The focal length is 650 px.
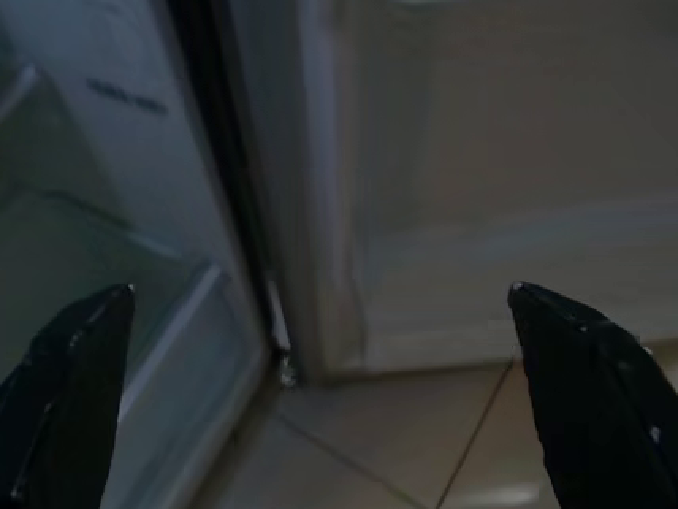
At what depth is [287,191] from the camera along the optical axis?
1.474 ft

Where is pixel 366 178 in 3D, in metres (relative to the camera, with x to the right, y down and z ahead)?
(0.019, -0.053, 0.445)

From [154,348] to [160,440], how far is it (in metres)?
0.152

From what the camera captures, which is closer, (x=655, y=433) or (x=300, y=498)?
(x=655, y=433)

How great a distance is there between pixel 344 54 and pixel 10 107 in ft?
0.886

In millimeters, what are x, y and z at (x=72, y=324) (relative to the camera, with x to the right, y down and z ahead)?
(-38, 10, 88)

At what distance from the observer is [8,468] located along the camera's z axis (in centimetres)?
6.5

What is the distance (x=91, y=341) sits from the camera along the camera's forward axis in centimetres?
8.7

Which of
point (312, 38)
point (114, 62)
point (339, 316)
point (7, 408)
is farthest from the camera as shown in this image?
point (339, 316)

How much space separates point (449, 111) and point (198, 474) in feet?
1.860

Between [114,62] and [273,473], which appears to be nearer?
[114,62]

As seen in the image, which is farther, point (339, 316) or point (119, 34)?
point (339, 316)

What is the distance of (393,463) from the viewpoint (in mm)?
829

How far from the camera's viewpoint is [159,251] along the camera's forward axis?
0.651 m

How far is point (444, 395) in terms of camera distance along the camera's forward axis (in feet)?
2.826

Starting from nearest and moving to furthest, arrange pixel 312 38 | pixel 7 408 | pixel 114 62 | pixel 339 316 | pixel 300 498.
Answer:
pixel 7 408 < pixel 312 38 < pixel 114 62 < pixel 339 316 < pixel 300 498

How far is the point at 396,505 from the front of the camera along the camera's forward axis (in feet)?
2.649

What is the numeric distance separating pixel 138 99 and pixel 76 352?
399 mm

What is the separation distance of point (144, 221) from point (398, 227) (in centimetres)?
26.8

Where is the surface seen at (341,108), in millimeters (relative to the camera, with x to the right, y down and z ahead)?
(1, -84, 367)

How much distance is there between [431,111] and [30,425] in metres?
0.360

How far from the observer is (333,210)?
45.5 centimetres

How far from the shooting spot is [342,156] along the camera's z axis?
0.406 metres
